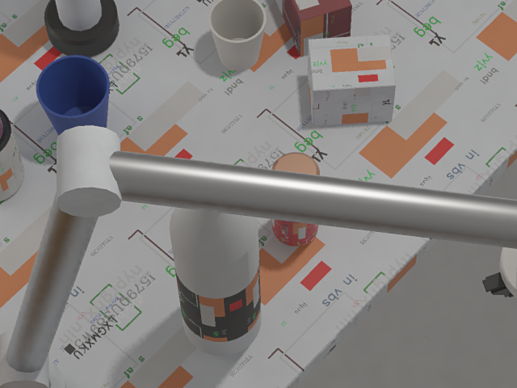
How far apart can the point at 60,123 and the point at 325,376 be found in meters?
0.98

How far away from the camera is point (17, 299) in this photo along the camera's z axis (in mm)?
1833

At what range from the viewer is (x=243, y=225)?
1587 mm

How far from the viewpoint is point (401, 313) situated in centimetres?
274.5

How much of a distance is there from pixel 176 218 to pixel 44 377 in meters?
0.23

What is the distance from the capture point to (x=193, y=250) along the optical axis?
1.59m

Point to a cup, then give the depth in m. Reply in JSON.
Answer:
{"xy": [74, 92], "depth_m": 1.924}

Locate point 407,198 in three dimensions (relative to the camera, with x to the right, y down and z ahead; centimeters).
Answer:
(12.2, 0.4, 133.0)

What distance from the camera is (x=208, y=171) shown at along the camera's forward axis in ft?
4.34

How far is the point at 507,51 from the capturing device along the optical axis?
1977 millimetres

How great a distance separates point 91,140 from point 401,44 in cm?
74.8

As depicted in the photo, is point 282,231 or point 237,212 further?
point 282,231

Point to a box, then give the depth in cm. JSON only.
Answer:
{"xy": [350, 80], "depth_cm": 186.5}

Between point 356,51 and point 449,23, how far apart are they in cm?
17.1

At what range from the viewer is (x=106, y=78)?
186.0cm

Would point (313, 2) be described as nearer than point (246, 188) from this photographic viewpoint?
No

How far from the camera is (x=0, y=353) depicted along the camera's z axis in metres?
1.68

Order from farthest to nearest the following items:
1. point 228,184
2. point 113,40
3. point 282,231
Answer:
1. point 113,40
2. point 282,231
3. point 228,184

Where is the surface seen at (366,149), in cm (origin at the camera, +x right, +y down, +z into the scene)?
(12.7, -5.3, 191.6)
